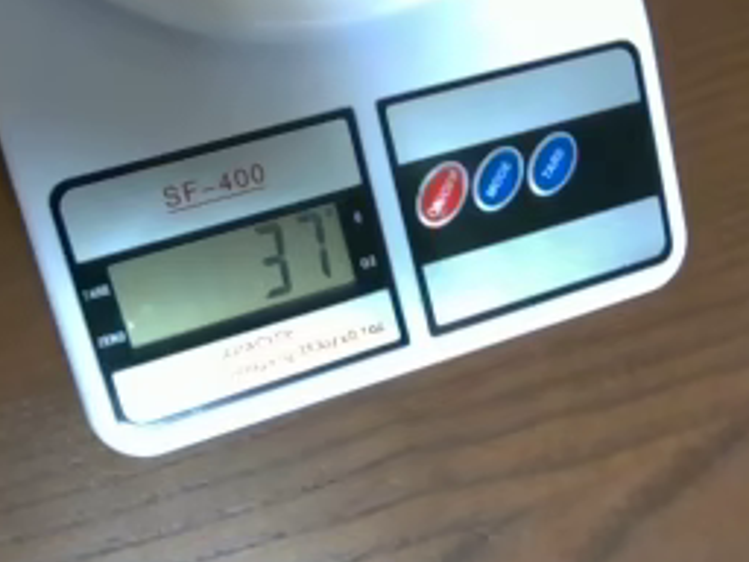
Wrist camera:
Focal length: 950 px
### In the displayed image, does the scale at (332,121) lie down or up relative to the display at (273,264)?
Up.

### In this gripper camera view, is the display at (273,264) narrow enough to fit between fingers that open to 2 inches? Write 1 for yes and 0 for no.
1

